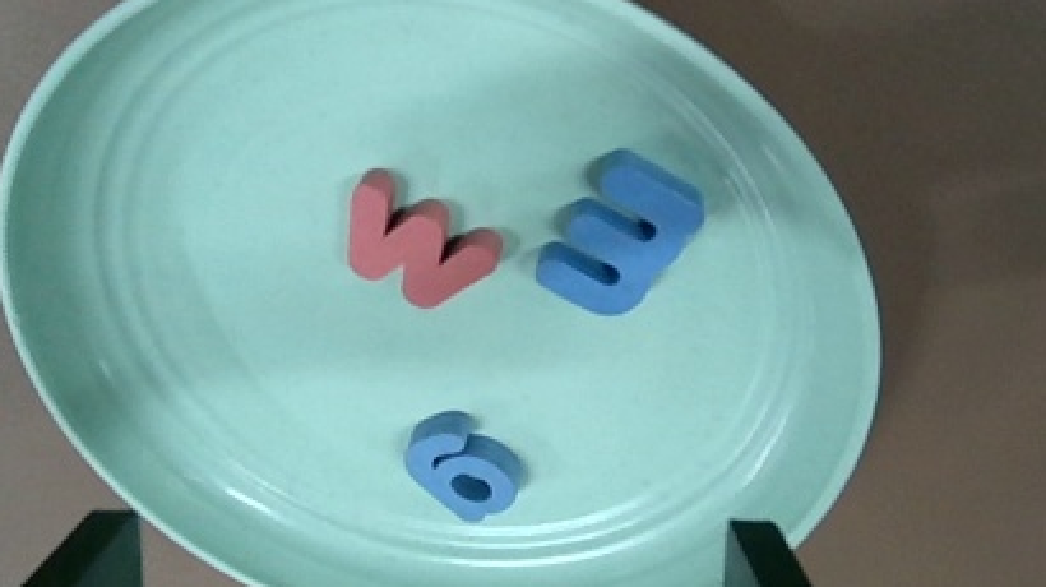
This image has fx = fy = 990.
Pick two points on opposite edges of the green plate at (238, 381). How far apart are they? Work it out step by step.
True size ≈ 19.3 cm
Edges: (2, 168), (871, 416)
Size in the image = sqrt((871 - 2)^2 + (416 - 168)^2) = 904 px
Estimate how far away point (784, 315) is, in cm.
22.0
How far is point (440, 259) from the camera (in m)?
0.225
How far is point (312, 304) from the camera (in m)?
0.250
